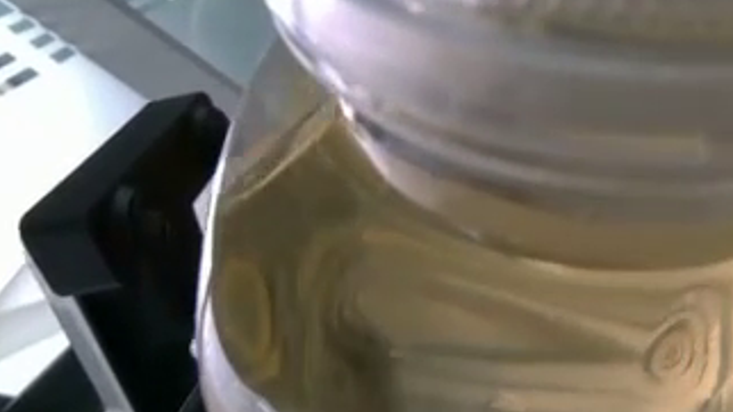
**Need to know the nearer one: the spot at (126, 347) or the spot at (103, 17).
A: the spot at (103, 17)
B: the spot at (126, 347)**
B

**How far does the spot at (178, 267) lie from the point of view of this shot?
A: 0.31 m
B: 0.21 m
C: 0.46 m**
B

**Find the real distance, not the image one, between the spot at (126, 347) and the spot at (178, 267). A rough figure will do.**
0.03 m.

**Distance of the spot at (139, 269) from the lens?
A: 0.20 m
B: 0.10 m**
A

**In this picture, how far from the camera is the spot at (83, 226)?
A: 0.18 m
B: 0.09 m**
A

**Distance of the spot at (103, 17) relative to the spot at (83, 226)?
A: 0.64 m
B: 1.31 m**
B

